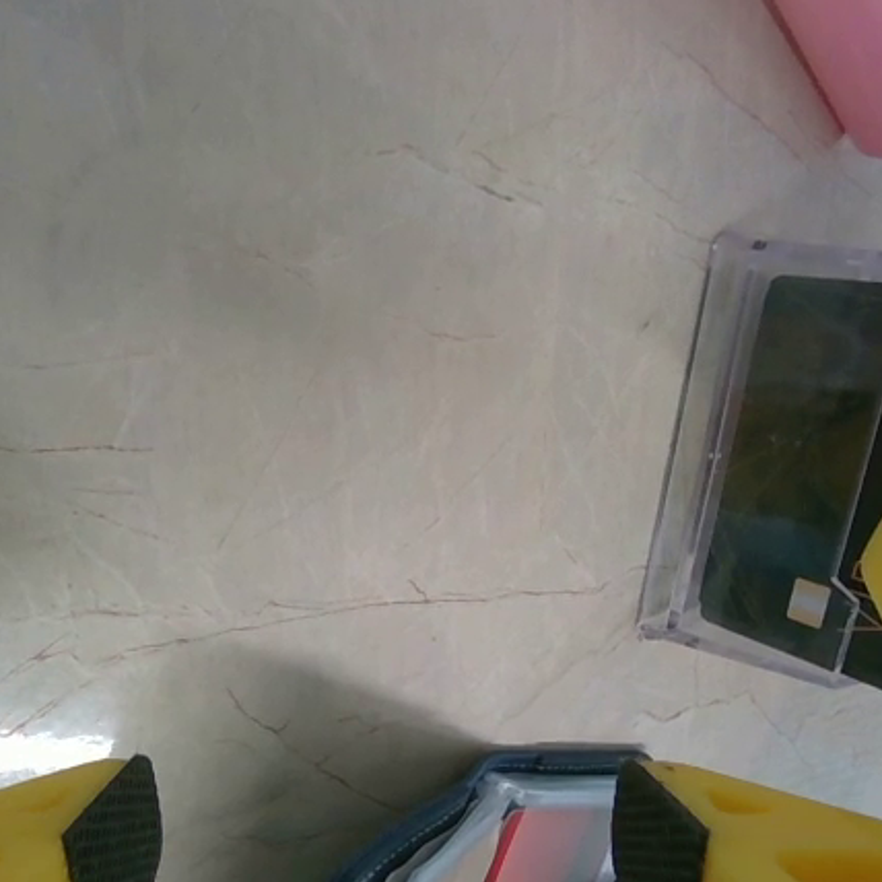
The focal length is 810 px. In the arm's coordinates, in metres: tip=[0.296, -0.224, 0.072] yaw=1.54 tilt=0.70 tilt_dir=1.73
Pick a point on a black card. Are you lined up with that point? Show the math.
Black card: pixel (804, 454)
Going straight down, the gripper lands at: (171, 630)
Gap right in the image ≈ 0.152 m
Gap up in the image ≈ 0.009 m
Image right, in the arm's axes = (cos(yaw), sin(yaw)) = (cos(1.54), sin(1.54)) = (0.031, 1.000)
Image up, in the arm's axes = (-sin(yaw), cos(yaw)) = (-1.000, 0.031)
Move = gap right × image right + gap up × image up = 0.152 × (0.031, 1.000) + 0.009 × (-1.000, 0.031) = (-0.004, 0.152) m
New position = tip + move = (0.296, -0.224) + (-0.004, 0.152) = (0.292, -0.072) m
Length of the move = √((-0.004)² + 0.152²) = 0.152 m
Lined up (within 0.02 m)? 0.152 ≥ 0.02, so no
